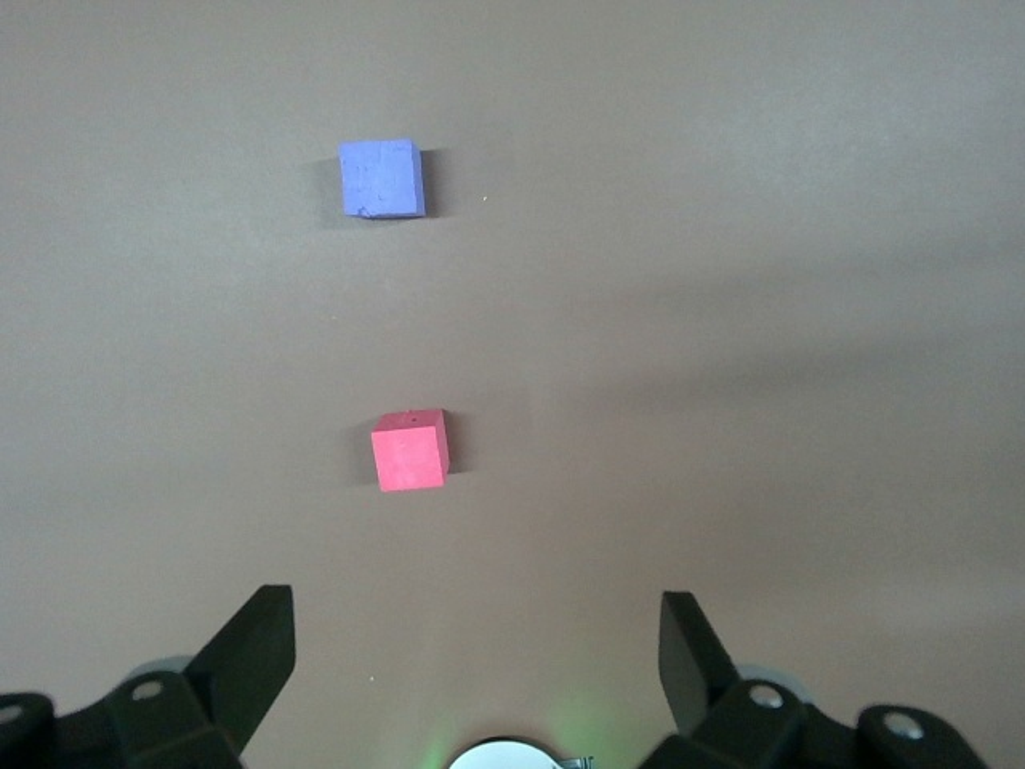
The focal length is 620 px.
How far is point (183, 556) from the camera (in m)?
0.656
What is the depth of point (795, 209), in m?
0.583
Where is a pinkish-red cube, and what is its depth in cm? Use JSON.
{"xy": [412, 450], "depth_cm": 57.1}
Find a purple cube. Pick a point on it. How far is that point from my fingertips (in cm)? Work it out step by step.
Where the fingertips would meet: at (478, 626), depth ≈ 16.4 cm
Purple cube: at (381, 178), depth ≈ 51.5 cm
Ahead = object depth - fingertip depth = 51.5 - 16.4 = 35.1 cm
Right of the fingertips ≈ -10.3 cm
Down from the fingertips ≈ -23.9 cm
Total distance = √(ahead² + right² + down²) = √(35.1² + (-10.3)² + (-23.9)²) = 43.7 cm
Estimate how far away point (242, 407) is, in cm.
61.9
